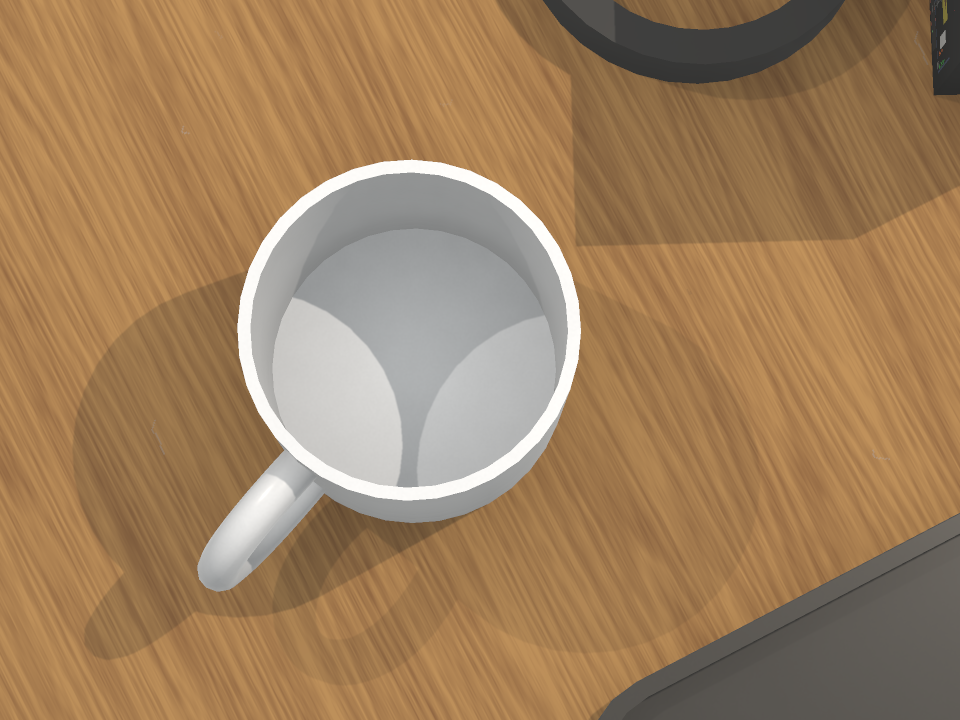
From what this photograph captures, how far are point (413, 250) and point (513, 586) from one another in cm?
9.1

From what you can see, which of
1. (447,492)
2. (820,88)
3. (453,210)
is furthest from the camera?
(820,88)

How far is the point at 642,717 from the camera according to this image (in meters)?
0.75

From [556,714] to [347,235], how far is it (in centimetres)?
13.4

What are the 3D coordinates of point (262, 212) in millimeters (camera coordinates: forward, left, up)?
(770, 57, 39)

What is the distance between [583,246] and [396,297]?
0.167ft

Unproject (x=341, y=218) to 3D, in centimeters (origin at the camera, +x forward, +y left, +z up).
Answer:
(72.3, 3.4, 3.5)

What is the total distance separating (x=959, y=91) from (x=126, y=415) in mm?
233

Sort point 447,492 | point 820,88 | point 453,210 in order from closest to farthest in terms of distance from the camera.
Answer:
point 447,492 → point 453,210 → point 820,88

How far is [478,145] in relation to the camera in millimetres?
773

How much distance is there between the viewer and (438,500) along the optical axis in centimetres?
68.4

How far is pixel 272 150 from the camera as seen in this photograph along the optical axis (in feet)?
2.53

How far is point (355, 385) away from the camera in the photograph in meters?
0.76

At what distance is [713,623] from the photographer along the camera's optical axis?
759 millimetres

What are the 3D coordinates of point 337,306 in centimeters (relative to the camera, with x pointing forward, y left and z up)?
(76.3, 3.7, 1.4)

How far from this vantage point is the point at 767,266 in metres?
0.77

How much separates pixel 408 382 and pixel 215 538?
90mm

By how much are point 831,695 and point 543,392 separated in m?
0.11

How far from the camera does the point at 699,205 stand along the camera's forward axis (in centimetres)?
77.1

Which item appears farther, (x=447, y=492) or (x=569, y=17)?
(x=569, y=17)

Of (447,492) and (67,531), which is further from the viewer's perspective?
(67,531)

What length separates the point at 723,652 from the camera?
2.449ft
